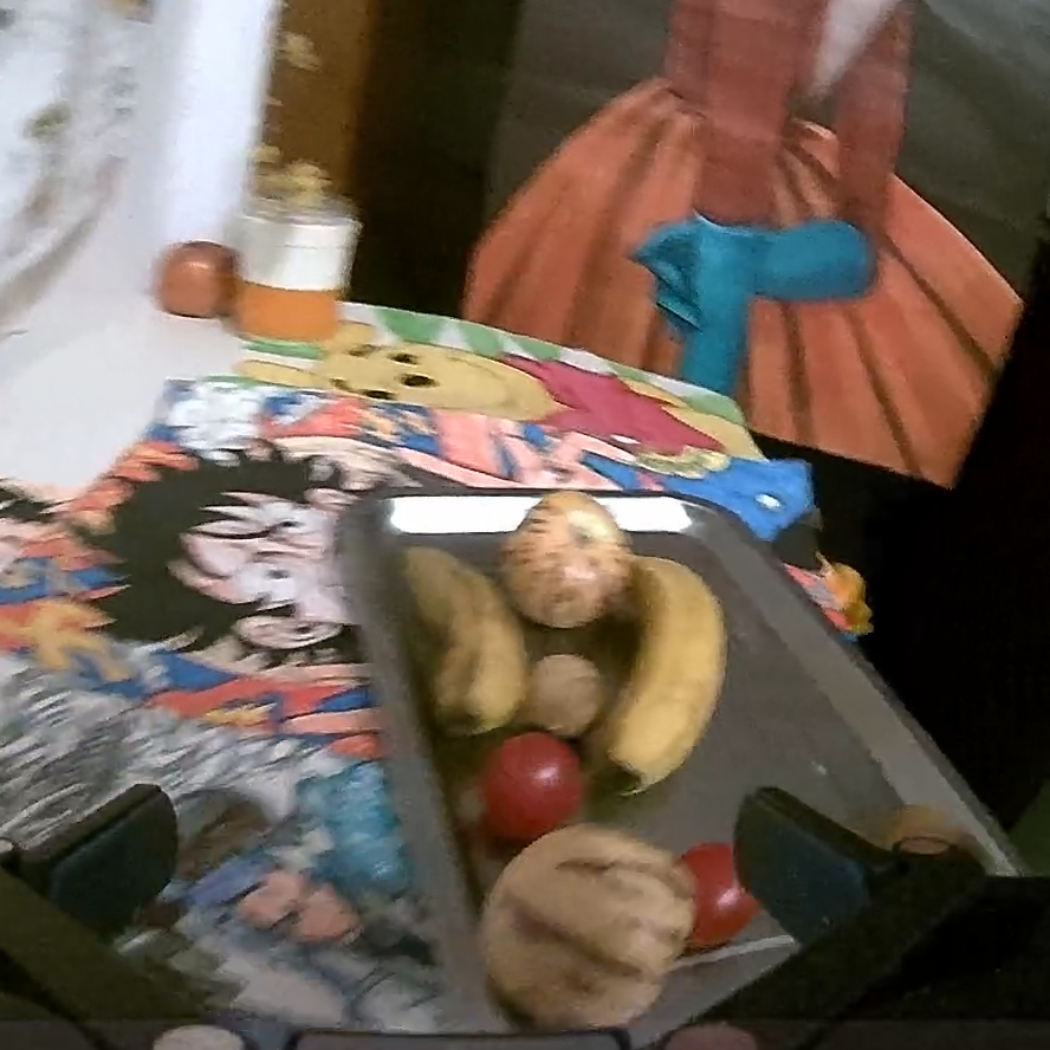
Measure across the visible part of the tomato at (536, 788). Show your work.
True size ≈ 3.1 cm
Endpoints: (482, 792), (586, 786)
Apparent size = sqrt((586 - 482)^2 + (792 - 786)^2) = 104 px
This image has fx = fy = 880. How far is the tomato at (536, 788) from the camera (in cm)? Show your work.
Depth = focal length * true size / apparent size = 880 * 3.1 / 104 = 26.2 cm
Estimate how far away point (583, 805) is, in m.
0.273
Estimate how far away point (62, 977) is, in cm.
6.8
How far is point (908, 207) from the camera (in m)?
0.762
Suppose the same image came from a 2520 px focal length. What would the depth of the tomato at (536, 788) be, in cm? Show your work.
Depth = focal length * true size / apparent size = 2520 * 3.1 / 104 = 75.1 cm
